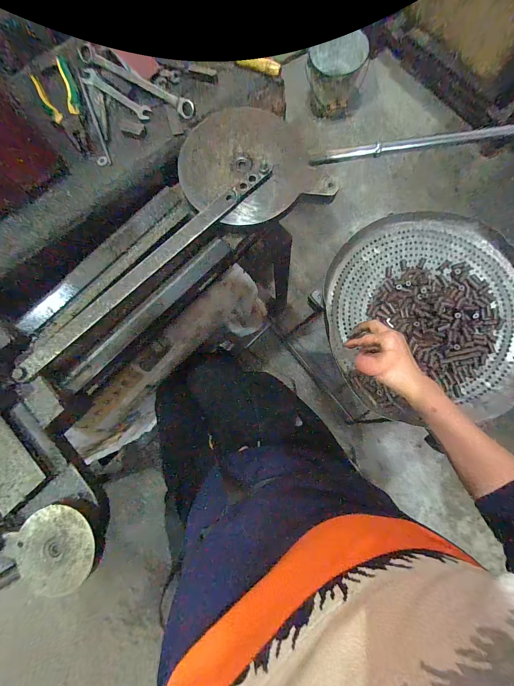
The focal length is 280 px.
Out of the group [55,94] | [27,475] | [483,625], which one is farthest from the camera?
[55,94]

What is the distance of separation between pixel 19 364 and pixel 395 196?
5.119 feet

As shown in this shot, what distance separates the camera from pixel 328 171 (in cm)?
42.0

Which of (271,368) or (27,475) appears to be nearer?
(27,475)

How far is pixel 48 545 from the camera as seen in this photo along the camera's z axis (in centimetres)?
34.1

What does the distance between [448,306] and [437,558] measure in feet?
1.531

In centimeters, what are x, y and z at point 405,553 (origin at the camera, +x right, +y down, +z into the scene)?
(10.8, 15.3, 20.6)

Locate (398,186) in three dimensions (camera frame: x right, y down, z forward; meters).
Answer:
(0.669, -0.738, 1.339)

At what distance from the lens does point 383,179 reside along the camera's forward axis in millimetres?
1330

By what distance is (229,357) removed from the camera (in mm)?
606

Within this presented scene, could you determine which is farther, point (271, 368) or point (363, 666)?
point (271, 368)

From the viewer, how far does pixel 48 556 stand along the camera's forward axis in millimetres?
342

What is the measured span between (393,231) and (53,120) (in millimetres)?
647

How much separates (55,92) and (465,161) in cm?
153.1

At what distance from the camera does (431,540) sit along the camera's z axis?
236 millimetres

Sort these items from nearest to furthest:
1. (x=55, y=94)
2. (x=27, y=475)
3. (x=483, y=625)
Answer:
(x=483, y=625) → (x=27, y=475) → (x=55, y=94)

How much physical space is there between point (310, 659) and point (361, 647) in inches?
1.26

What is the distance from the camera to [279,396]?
1.979ft

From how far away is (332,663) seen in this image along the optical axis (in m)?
0.159

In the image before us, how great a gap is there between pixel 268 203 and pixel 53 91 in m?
0.451

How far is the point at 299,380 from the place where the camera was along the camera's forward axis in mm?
594

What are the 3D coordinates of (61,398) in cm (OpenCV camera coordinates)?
(-27.7, 7.8, 40.2)

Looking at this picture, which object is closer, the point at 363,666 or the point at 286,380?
the point at 363,666
